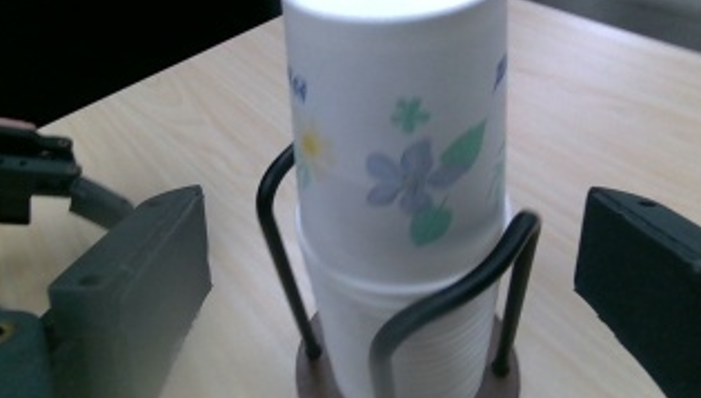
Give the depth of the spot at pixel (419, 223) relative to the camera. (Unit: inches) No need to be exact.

Approx. 5 inches

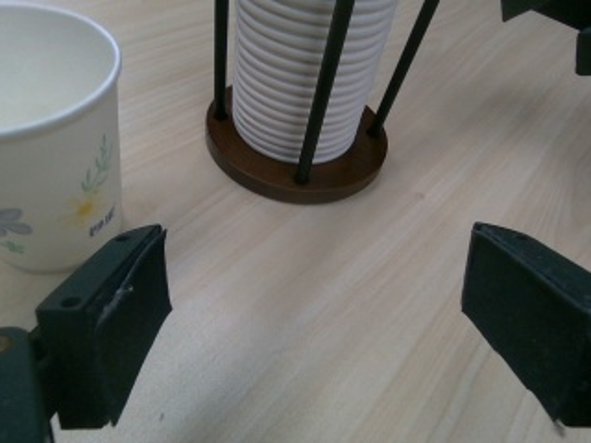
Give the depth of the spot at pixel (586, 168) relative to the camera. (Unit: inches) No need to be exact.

Approx. 11 inches

